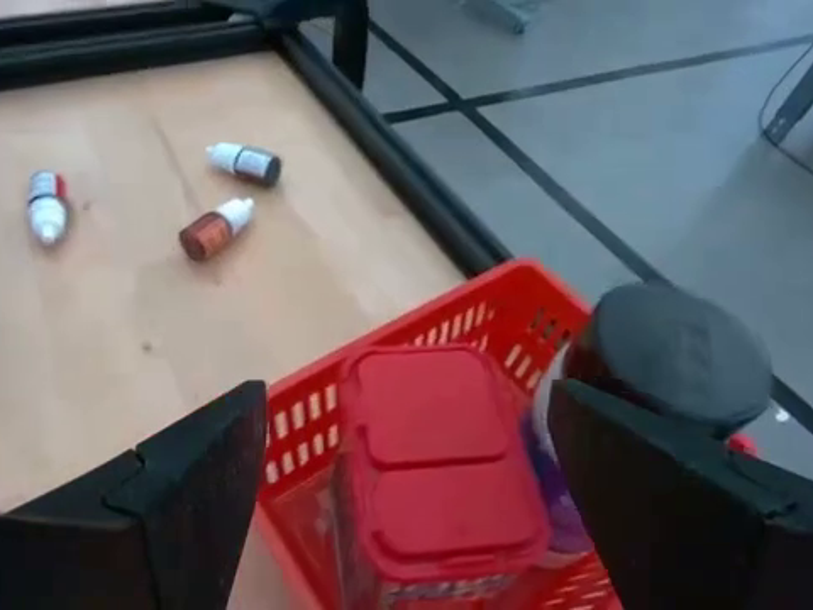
Holding the dark-lidded jar @ [673, 353] still, which way must the gripper be shifted, right or left as the camera sees it, to end up at the dark-lidded jar @ [673, 353]?

right

If the dark-lidded jar @ [673, 353] tows the red-lidded jar @ [432, 454] behind it, which way is the pair heading in the image, left or right?

right

